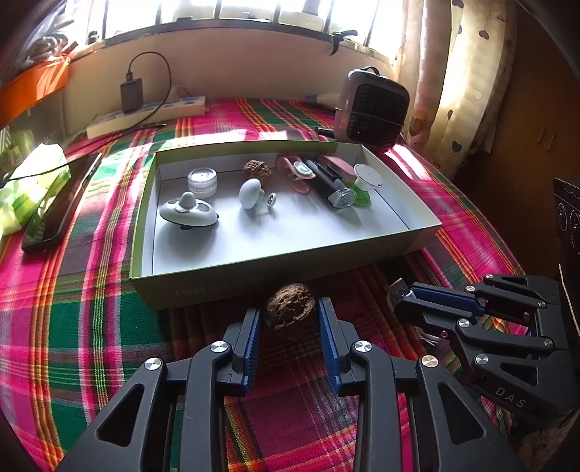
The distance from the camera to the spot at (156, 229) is 15.4 centimetres.
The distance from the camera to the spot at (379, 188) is 24.2 centimetres.
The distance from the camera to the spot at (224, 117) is 34.3 centimetres.
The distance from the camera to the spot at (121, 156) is 22.3 centimetres.
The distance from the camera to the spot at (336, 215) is 20.3 centimetres.
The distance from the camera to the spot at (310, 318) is 10.9 centimetres.
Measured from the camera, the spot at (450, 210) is 27.3 centimetres away.
